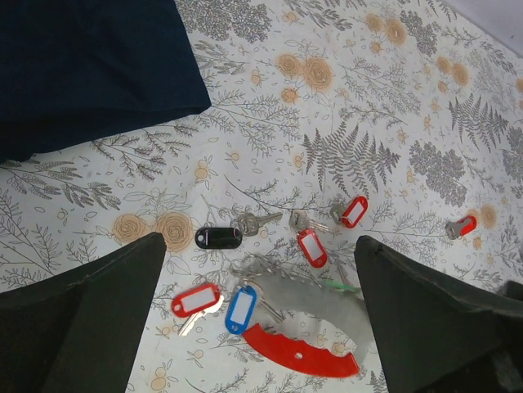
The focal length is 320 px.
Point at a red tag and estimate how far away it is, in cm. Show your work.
Location: (309, 243)
Endpoints: (303, 231), (322, 265)
Apparent size = √((322 - 303)² + (265 - 231)²) = 39 px
Physical size ≈ 4.7 cm
Distance from the camera = focal length · physical size / apparent size = 320 · 4.7 / 39 = 38.6 cm
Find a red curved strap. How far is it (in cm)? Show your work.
Location: (295, 355)
Endpoints: (244, 337), (358, 373)
Apparent size = √((358 - 244)² + (373 - 337)²) = 120 px
Physical size ≈ 11.4 cm
Distance from the camera = focal length · physical size / apparent size = 320 · 11.4 / 120 = 30.4 cm
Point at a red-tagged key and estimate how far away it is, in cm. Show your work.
Location: (204, 296)
Endpoints: (173, 310), (219, 290)
Apparent size = √((219 - 173)² + (310 - 290)²) = 50 px
Physical size ≈ 4.7 cm
Distance from the camera = focal length · physical size / apparent size = 320 · 4.7 / 50 = 30.1 cm
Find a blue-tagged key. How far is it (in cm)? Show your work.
Location: (242, 304)
Endpoints: (232, 333), (249, 285)
Apparent size = √((249 - 232)² + (333 - 285)²) = 51 px
Physical size ≈ 5.0 cm
Distance from the camera = focal length · physical size / apparent size = 320 · 5.0 / 51 = 31.4 cm
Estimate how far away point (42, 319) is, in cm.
6.9
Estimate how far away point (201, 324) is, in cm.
30.9
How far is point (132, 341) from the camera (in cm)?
11.6
